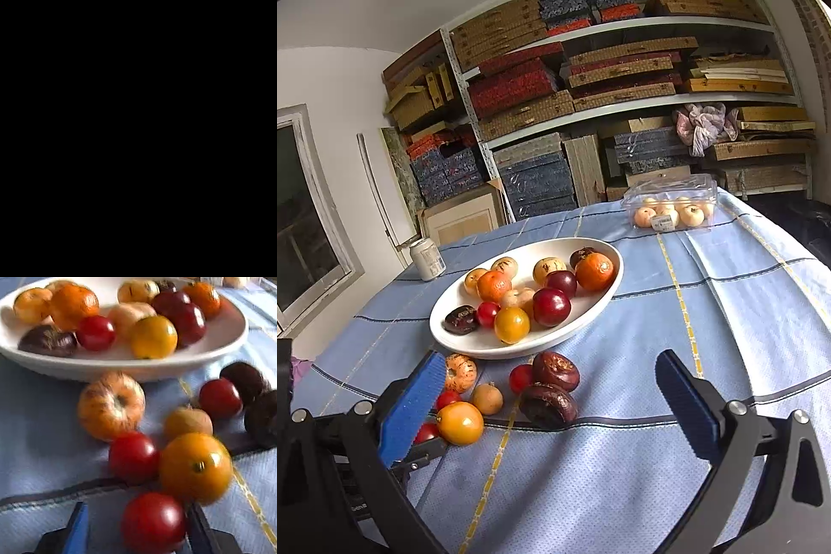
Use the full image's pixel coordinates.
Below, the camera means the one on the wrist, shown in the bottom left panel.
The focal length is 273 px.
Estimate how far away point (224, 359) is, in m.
0.246
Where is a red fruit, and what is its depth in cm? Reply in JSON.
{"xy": [154, 525], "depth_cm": 10.5}
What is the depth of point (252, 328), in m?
0.304
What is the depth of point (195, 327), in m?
0.213
